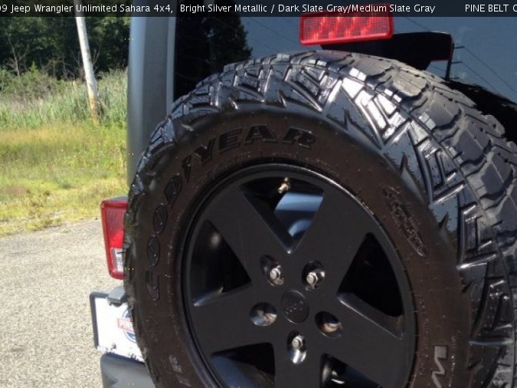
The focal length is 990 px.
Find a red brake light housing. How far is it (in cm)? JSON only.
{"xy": [346, 26], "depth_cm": 164.2}
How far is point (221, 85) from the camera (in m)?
1.605
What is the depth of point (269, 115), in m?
1.549
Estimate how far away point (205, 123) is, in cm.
161.2
